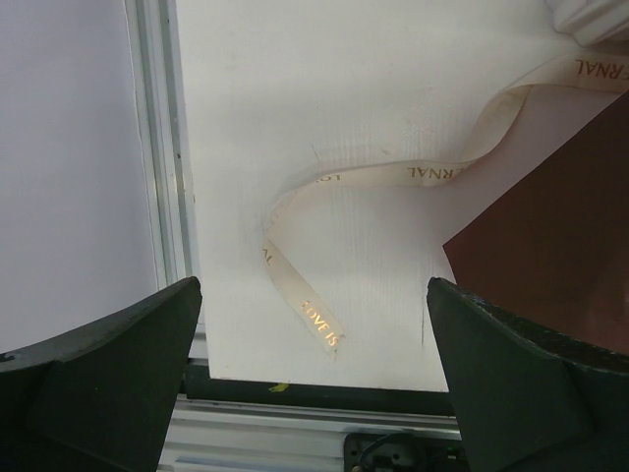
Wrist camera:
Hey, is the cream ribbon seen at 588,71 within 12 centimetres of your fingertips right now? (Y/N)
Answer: N.
